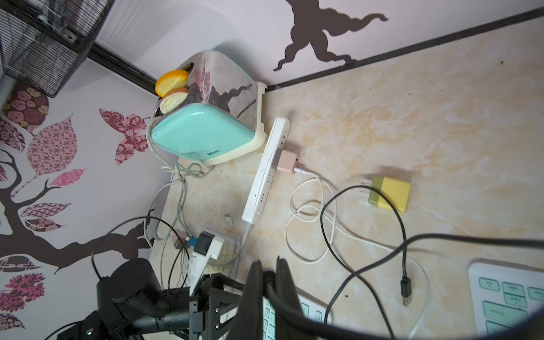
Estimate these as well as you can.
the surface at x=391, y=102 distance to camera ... 33.0 centimetres
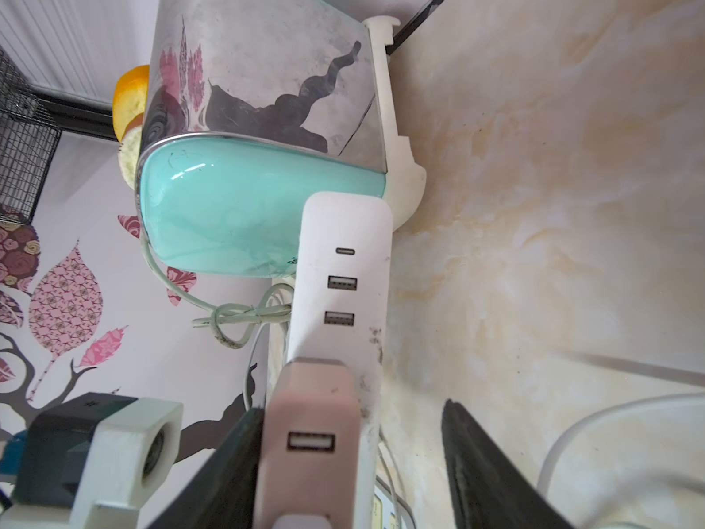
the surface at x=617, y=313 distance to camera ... 13.3 centimetres
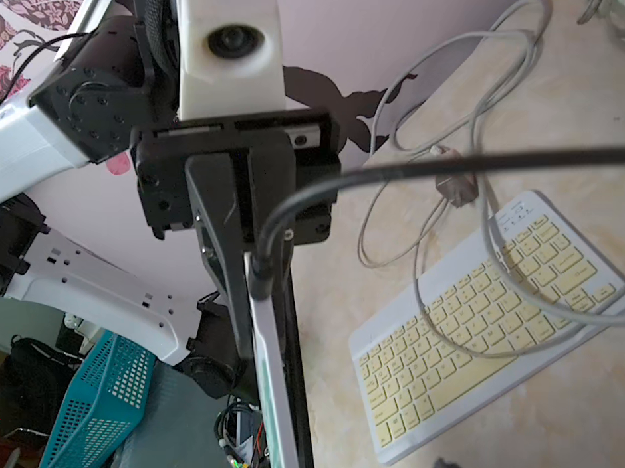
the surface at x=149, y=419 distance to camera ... 85.3 centimetres
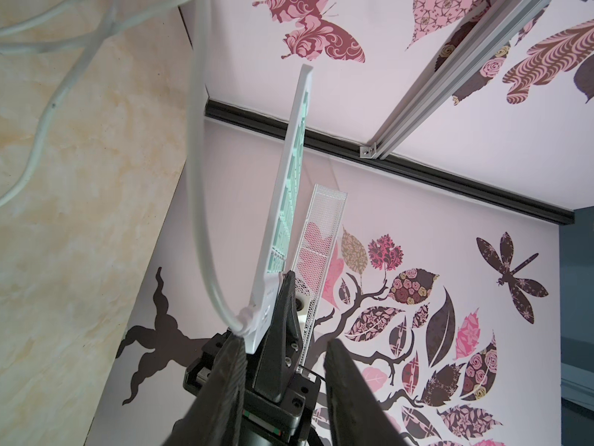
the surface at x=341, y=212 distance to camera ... 58.3 centimetres
